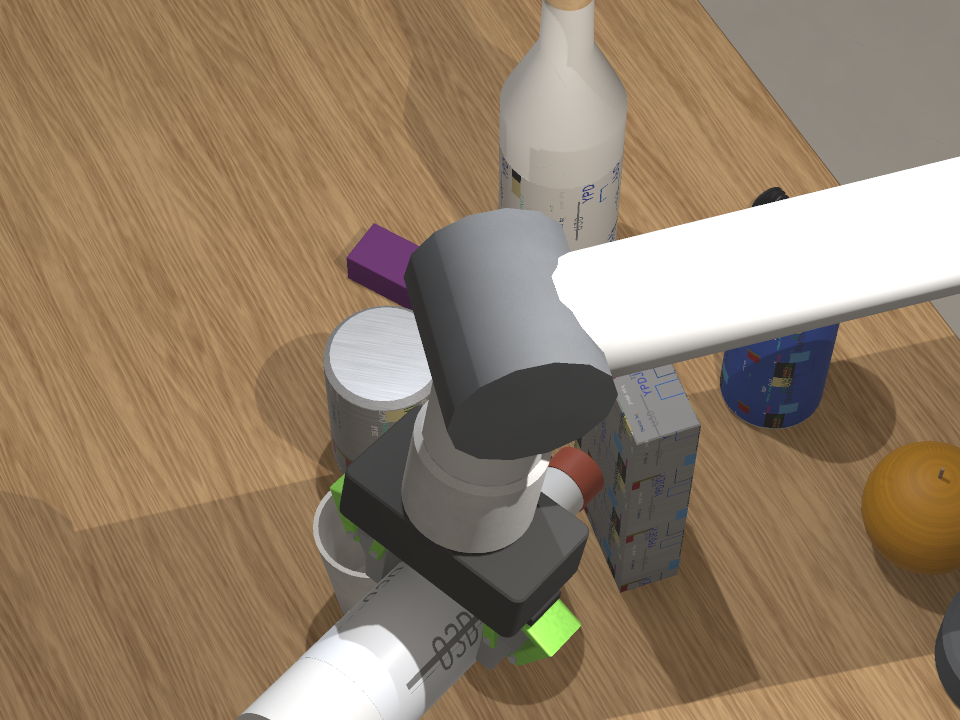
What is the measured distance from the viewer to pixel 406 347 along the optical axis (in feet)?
4.448

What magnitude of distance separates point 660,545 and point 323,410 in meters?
0.246

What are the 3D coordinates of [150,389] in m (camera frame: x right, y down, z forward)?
(-0.212, 0.019, 1.469)

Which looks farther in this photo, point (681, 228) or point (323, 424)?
point (323, 424)

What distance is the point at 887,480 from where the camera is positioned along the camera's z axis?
4.459ft

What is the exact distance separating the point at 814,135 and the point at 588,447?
1.447 metres

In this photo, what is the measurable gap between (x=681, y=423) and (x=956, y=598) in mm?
229

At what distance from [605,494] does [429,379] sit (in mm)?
124

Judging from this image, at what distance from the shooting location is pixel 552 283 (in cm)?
92.5

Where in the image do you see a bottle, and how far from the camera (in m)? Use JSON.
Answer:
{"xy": [402, 636], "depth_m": 1.066}

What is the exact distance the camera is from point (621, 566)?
1.365 metres

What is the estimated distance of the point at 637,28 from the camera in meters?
1.632

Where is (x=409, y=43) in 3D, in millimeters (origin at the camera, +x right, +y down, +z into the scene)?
(-50, -225, 1624)

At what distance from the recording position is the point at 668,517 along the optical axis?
1.327 meters

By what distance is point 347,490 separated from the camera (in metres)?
1.047

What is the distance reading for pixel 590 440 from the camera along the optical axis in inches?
53.05

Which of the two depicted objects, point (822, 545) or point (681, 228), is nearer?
point (681, 228)

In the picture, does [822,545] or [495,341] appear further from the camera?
[822,545]
